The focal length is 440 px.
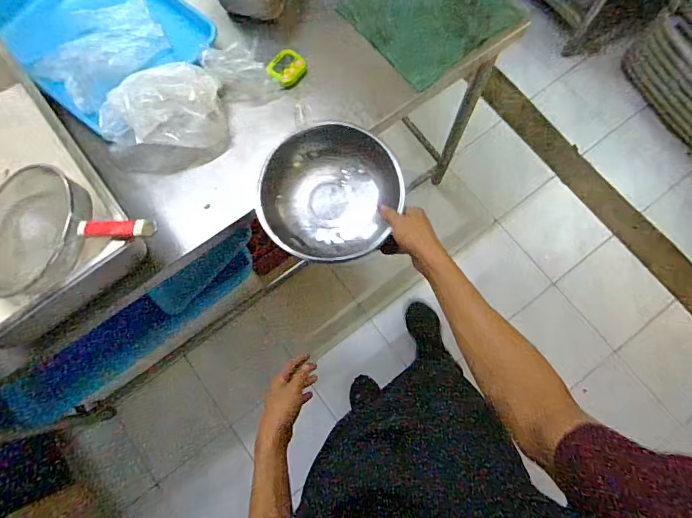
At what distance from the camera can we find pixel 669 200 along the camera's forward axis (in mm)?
1973

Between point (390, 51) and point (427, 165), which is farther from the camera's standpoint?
point (427, 165)

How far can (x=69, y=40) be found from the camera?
887 mm

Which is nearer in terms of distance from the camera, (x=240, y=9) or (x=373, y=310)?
(x=240, y=9)

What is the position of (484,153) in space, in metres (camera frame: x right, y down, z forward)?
(0.540, -0.412, 1.707)

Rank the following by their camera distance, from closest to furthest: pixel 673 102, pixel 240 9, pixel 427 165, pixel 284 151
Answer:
pixel 284 151 < pixel 240 9 < pixel 427 165 < pixel 673 102

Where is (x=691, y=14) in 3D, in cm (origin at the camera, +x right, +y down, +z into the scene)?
(121.3, -86.0, 153.5)

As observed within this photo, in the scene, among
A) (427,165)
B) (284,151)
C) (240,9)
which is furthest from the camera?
(427,165)

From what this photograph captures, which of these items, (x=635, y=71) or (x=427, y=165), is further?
(x=635, y=71)

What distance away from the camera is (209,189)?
2.740 feet

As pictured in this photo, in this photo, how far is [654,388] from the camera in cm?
158.1

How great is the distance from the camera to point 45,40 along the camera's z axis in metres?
0.892

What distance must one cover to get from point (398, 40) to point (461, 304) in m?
0.610

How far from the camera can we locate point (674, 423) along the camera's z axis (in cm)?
155.6

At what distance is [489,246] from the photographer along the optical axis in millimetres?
1761

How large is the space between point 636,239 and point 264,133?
5.486 ft

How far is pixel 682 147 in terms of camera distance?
182.1 centimetres

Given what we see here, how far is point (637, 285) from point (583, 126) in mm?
836

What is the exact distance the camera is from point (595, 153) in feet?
6.924

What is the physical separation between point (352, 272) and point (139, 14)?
981 millimetres

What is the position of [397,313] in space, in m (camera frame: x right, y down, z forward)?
(0.184, 0.194, 1.562)

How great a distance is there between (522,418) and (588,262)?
1.438m

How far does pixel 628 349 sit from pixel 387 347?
2.984ft
